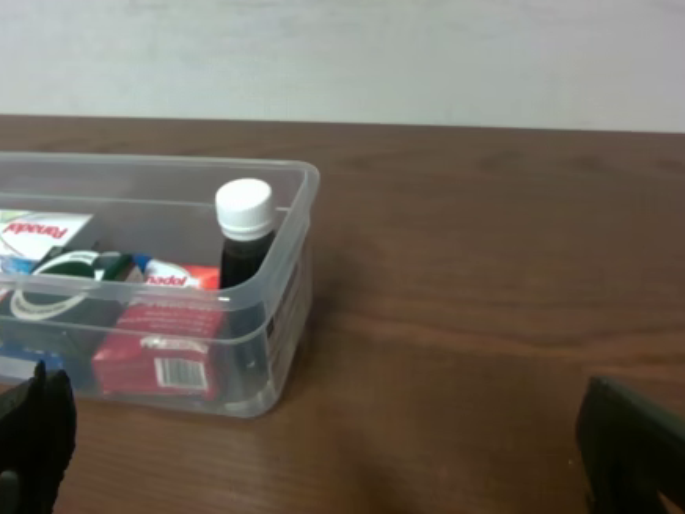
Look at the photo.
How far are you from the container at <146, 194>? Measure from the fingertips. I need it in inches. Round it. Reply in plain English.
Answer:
It's 11 in.
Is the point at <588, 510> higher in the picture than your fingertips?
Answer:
No.
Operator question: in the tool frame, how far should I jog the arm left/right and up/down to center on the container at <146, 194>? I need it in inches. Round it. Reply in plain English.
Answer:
Go 5 in left and 2 in down.
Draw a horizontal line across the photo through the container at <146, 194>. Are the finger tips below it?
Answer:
Yes.
